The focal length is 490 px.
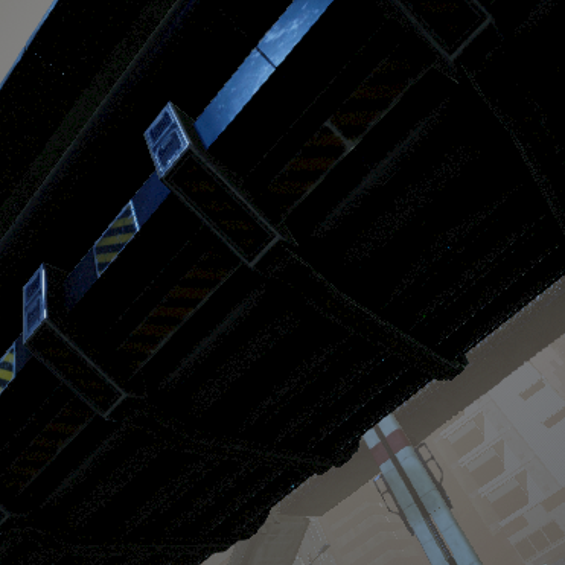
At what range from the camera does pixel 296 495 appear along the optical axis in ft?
101

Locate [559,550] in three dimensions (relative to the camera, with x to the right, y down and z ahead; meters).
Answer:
(43.06, 41.60, 72.27)

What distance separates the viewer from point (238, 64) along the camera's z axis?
2.96 meters

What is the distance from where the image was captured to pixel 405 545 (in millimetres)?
76758

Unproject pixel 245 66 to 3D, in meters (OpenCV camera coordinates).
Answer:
(-0.19, -1.15, 2.67)

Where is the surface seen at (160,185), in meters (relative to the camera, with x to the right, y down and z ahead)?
(-0.68, -0.54, 2.81)

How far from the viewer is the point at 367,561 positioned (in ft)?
244

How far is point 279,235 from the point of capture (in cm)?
250

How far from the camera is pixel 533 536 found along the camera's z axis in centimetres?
7526

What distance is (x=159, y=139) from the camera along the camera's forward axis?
2.74 meters

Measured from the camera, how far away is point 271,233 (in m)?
2.50

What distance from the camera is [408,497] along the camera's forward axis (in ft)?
79.8
